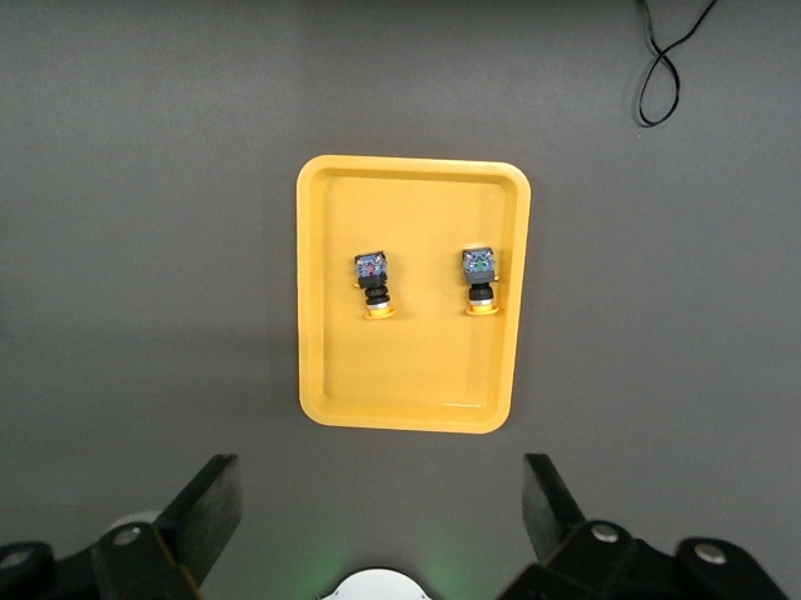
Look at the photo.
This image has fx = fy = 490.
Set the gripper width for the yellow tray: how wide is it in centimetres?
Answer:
26.4 cm
